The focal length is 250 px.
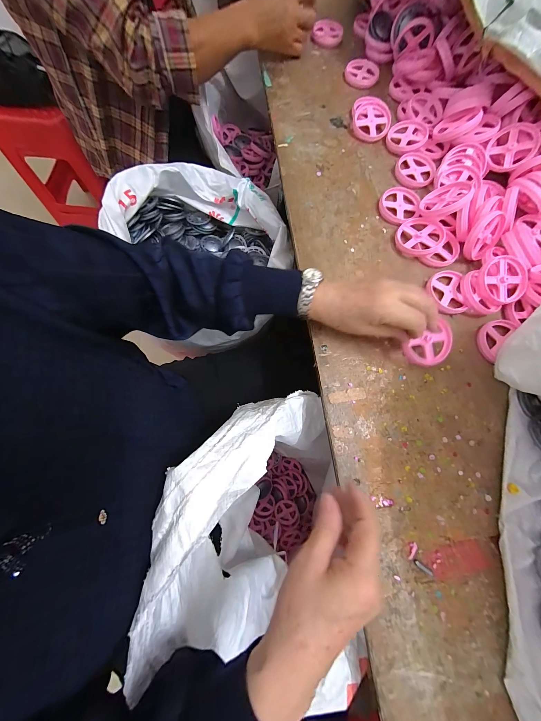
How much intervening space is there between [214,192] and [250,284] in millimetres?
388

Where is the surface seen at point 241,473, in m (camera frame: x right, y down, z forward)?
(-0.030, 0.116, 0.261)

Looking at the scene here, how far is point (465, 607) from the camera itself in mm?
274

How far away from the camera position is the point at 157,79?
0.413 m

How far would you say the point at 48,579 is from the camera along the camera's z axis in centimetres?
17.4

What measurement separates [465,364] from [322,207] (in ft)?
1.031

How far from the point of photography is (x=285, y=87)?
44.5cm

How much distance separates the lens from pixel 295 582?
0.672 feet

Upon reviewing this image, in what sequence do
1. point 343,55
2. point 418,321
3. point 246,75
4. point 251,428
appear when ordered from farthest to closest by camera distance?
point 246,75
point 343,55
point 251,428
point 418,321

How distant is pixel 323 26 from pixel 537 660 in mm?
1001

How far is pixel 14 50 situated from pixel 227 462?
1229 mm

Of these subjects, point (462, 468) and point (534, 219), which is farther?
point (534, 219)

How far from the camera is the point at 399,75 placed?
1.531 feet

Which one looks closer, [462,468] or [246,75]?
[462,468]

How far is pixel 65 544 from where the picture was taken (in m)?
0.187

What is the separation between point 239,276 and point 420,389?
0.889 ft

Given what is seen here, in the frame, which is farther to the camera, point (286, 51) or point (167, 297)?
point (286, 51)

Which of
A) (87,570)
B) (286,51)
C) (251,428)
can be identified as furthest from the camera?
(286,51)

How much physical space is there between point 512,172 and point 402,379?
0.388 metres

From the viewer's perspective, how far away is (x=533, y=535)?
0.942 ft

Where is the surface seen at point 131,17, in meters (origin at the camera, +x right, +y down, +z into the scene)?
(-0.220, -0.543, 0.369)

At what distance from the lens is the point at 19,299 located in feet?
0.505

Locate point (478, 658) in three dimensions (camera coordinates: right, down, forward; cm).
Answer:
(20.8, 29.9, 26.5)
